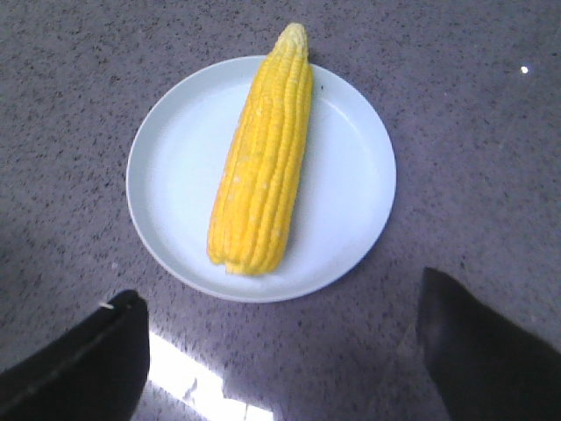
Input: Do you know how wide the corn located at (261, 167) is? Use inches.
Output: 1.9 inches
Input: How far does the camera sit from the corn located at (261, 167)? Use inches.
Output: 10.5 inches
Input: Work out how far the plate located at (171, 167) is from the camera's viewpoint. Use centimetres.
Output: 31.8 centimetres
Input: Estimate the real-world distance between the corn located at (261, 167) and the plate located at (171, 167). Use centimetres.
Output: 8.5 centimetres
